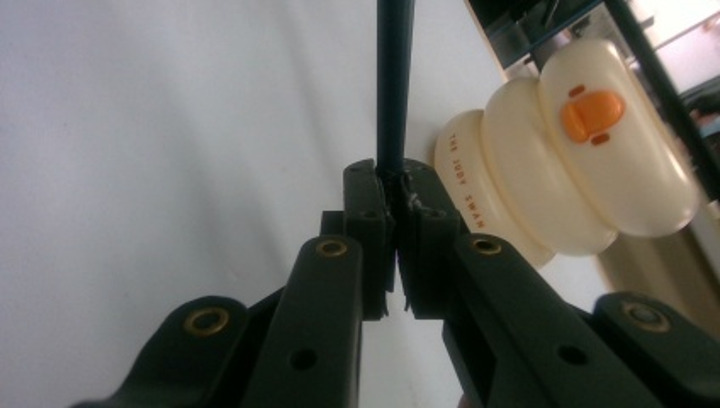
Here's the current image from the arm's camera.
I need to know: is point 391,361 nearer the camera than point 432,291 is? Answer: no
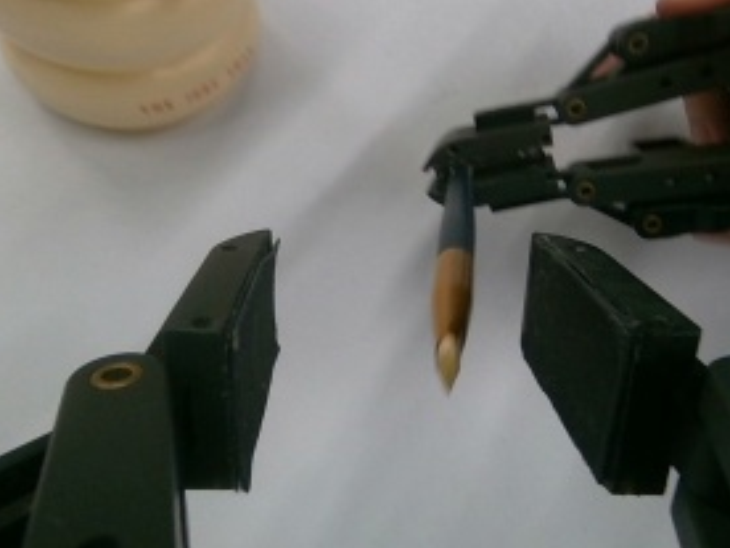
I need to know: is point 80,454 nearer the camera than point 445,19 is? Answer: yes
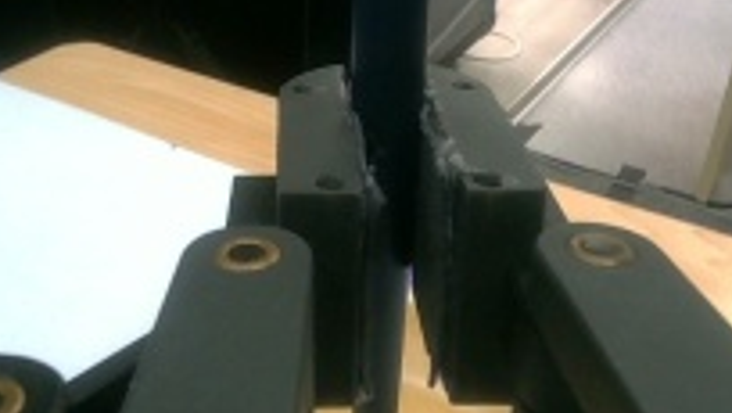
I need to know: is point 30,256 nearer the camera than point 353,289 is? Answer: no
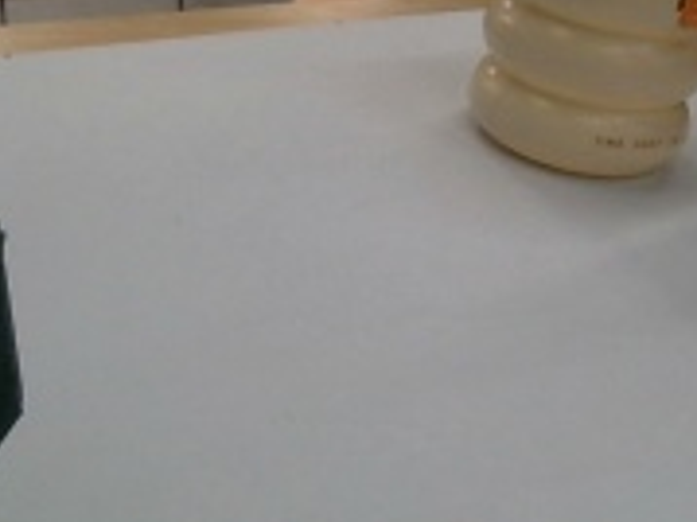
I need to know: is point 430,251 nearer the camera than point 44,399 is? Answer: no
